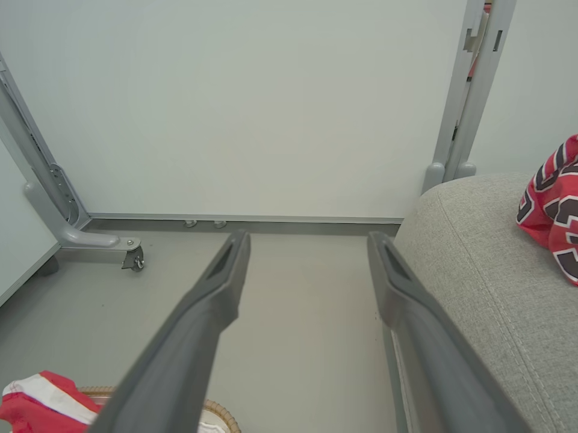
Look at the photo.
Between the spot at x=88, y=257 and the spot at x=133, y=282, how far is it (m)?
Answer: Roughly 0.221 metres.
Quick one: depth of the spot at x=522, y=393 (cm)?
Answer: Roughly 19.2 centimetres.
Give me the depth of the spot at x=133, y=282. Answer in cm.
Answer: Roughly 78.3 centimetres.
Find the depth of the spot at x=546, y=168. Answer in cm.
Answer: Roughly 24.7 centimetres.
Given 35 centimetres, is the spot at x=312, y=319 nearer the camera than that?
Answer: No.
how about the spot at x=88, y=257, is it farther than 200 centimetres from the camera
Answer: No.
